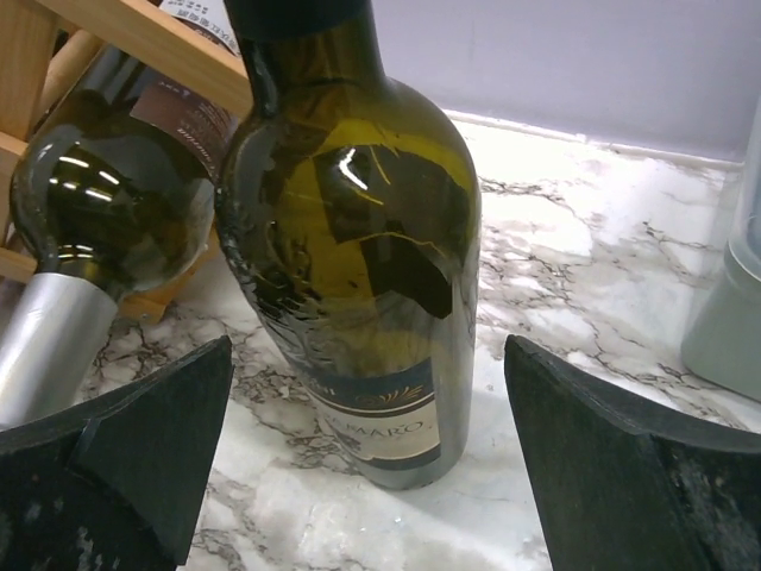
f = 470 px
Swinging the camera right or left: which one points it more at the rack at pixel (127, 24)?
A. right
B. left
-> B.
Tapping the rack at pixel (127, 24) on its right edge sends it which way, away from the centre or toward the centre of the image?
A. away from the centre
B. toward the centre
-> A.
